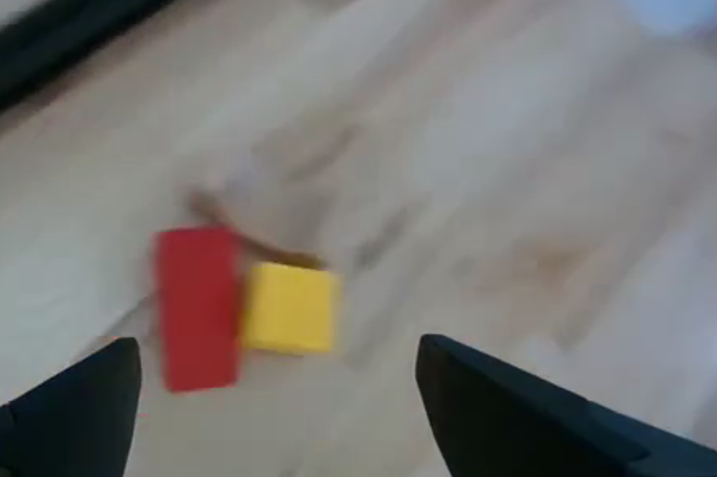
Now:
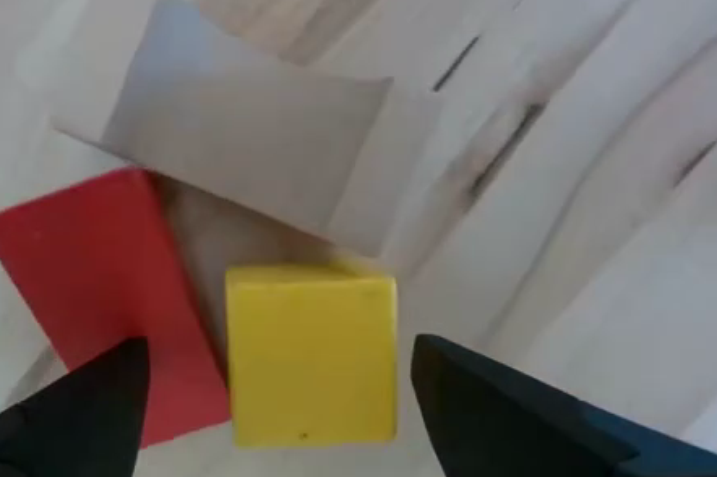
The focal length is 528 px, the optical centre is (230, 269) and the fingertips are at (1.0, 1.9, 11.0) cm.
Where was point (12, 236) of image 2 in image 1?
[171, 244]
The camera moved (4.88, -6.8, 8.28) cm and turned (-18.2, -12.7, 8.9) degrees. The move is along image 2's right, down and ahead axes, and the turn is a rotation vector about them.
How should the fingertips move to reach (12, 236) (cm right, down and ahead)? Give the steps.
Same point in image 1: (171, 244)
Lens distortion: small
Corrected for the turn = (171, 244) rotated by (18.2, 12.7, -8.9) degrees = (272, 68)
Shift in x = 272 - 12 = 260 px
Pixels from centre = 272 - 230 = 42 px
Depth = (focal length * move right - pixels from centre * move ahead) / shift = (528 * 4.88 - 42 * 8.28) / 260 = (2576.64 - 347.76) / 260 = 2228.88 / 260 = 8.6 cm
Right of the camera = (x - centre x) * depth / focal length = (12 - 230) * 8.6 / 528 = -3.6 cm
Down from the camera = (y - centre y) * depth / focal length = (236 - 269) * 8.6 / 528 = -0.5 cm
Offset = (right, down, depth) - fingertips = (-3.6, -0.5, 8.6) - (1.0, 1.9, 11.0) = (-4.6, -2.4, -2.4) cm
Would the fingertips close on that exact spot? no
